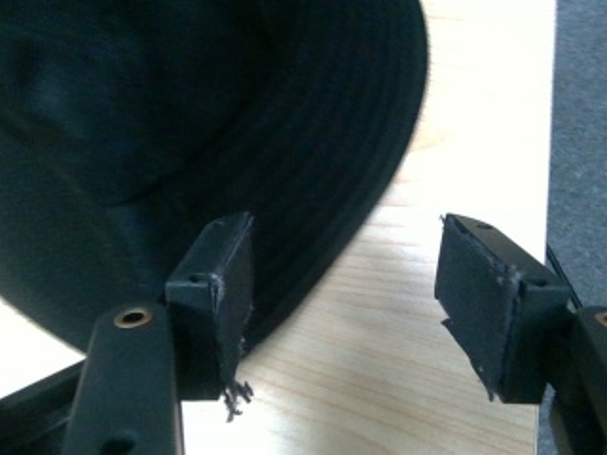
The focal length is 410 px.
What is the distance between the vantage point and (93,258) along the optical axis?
167 millimetres

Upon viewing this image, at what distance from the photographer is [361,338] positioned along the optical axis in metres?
0.152

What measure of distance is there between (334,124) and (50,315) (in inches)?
5.47

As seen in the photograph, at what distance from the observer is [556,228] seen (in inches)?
31.62

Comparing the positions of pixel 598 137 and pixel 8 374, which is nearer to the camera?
pixel 8 374

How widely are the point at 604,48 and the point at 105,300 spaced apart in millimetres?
1191

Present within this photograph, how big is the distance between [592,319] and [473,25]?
0.602 feet

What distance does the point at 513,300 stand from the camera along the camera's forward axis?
7.3cm

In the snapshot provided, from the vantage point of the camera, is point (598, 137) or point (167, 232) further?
point (598, 137)

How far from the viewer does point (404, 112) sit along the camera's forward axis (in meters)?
0.183

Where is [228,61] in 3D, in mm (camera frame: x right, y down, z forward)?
(-33, -72, 179)

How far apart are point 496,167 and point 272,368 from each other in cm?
12.3

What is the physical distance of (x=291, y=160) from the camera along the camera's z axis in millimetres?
172

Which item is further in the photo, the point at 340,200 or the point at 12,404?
the point at 340,200

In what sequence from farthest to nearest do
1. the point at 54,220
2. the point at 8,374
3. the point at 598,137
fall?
the point at 598,137 → the point at 54,220 → the point at 8,374

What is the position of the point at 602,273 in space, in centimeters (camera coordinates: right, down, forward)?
(55.8, 8.7, 76.3)

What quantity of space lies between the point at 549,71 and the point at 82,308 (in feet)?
0.748

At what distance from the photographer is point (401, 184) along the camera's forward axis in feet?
0.571

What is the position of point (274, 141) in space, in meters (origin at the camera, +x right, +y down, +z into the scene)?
(-0.012, -0.037, 0.175)

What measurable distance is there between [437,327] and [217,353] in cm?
10.2

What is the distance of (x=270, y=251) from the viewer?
0.525 feet

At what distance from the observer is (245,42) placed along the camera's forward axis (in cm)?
18.1

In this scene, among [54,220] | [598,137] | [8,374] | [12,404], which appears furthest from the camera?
[598,137]
